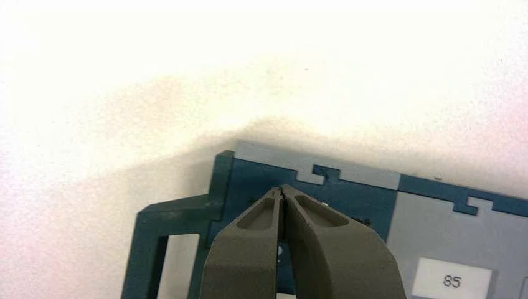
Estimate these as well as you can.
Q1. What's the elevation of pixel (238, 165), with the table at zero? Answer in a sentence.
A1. Its height is 8.7 cm.

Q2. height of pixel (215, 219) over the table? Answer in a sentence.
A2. Its height is 8.7 cm.

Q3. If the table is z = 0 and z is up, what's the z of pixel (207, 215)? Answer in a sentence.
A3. It's 8.7 cm up.

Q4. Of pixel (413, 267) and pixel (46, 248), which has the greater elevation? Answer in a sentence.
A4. Pixel (413, 267) is higher.

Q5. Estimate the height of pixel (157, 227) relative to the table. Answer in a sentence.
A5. Its height is 8.7 cm.

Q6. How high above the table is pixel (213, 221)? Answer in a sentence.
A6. Its height is 8.7 cm.

